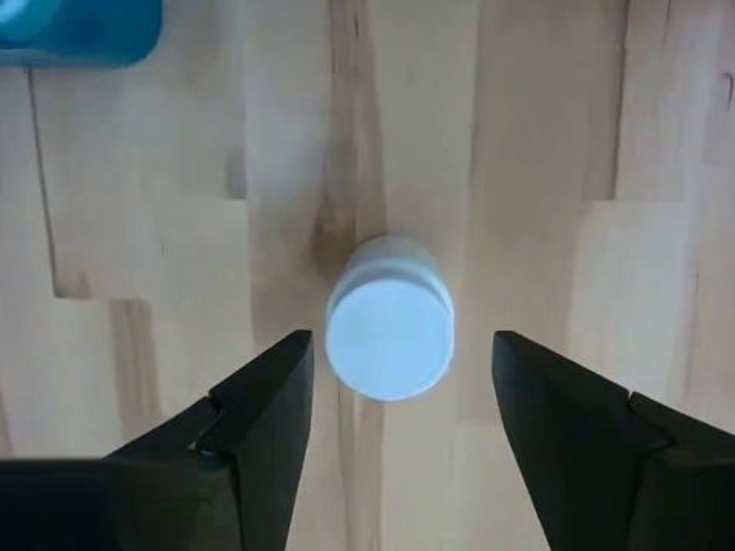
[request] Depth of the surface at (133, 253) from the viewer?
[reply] 21.1 centimeters
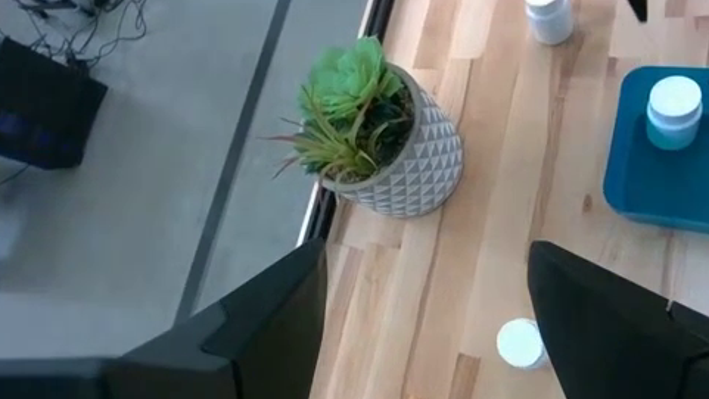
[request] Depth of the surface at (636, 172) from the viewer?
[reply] 42.2 centimeters
